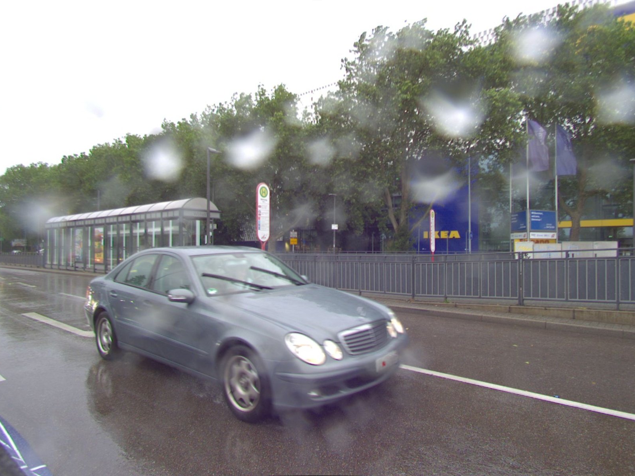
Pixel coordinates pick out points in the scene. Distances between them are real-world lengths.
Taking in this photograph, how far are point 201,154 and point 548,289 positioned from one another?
40436 millimetres

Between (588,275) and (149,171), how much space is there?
55.3m

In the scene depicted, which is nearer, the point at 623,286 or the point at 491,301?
the point at 623,286

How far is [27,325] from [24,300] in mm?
4588

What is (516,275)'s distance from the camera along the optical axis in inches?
283

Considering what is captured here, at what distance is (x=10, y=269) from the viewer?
28539 millimetres

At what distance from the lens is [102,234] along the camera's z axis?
19502 mm

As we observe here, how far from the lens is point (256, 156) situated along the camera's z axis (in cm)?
3774

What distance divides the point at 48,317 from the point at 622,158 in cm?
3346

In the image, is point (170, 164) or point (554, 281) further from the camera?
point (170, 164)

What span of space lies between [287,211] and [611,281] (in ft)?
125

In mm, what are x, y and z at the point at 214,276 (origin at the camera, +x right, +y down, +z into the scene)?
(-1426, 515, 5479)

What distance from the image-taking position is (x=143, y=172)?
52763mm

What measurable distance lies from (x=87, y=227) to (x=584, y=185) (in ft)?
120

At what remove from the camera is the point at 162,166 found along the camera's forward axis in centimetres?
4262

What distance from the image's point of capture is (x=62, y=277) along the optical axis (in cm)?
2045

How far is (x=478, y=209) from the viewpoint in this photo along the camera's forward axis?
184ft

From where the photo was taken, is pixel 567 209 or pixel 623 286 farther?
pixel 567 209

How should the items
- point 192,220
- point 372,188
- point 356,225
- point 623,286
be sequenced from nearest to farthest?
point 623,286, point 192,220, point 372,188, point 356,225

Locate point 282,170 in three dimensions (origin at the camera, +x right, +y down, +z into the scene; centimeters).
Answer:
(-370, -691, 4175)

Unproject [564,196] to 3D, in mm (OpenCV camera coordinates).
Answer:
(22232, -3600, 35470)

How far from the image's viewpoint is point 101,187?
59.3 m

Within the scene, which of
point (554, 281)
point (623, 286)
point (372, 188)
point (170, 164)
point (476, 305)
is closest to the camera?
point (623, 286)
